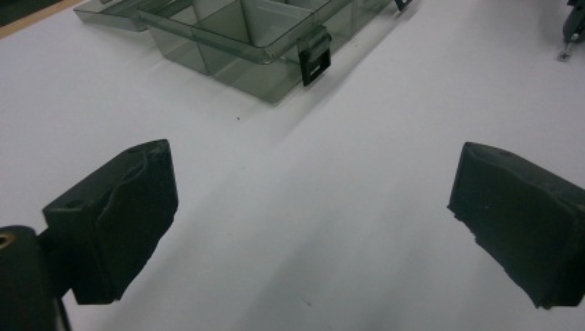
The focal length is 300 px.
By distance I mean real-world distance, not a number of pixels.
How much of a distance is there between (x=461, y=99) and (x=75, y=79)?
29.1cm

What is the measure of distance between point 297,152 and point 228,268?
0.072 m

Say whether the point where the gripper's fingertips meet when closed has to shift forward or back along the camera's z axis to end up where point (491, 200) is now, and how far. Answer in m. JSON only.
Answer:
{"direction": "back", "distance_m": 0.043}

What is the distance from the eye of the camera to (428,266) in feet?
0.406

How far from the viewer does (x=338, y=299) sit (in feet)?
0.391

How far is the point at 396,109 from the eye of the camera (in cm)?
18.4

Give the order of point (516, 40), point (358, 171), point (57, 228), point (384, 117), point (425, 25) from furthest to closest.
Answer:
point (425, 25), point (516, 40), point (384, 117), point (358, 171), point (57, 228)

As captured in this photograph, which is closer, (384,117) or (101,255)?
(101,255)

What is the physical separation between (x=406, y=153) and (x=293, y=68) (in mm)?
87

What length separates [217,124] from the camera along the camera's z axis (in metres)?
0.192

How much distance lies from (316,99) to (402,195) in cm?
8.5

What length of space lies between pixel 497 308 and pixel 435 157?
7.4 cm

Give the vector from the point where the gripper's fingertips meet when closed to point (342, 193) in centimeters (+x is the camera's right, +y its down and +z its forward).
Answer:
(1.5, 0.8, 3.8)

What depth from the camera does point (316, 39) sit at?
183mm

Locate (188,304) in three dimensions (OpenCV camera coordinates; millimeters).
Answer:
(-43, 58, 123)

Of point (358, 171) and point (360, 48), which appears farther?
point (360, 48)

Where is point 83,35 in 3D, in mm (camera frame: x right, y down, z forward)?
(-207, -129, 294)

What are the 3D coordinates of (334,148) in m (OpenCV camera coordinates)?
(0.025, -0.009, 0.169)

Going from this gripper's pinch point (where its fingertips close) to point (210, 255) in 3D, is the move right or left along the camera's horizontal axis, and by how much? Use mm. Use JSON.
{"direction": "left", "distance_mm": 48}

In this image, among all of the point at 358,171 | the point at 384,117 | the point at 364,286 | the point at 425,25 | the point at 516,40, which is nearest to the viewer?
the point at 364,286

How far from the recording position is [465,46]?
21.8 cm

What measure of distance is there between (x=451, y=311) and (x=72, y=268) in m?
0.123

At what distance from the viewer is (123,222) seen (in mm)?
70

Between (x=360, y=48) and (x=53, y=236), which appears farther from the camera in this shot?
(x=360, y=48)

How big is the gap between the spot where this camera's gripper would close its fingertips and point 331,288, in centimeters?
4.6

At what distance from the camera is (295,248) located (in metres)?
0.135

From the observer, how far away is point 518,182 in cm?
6.3
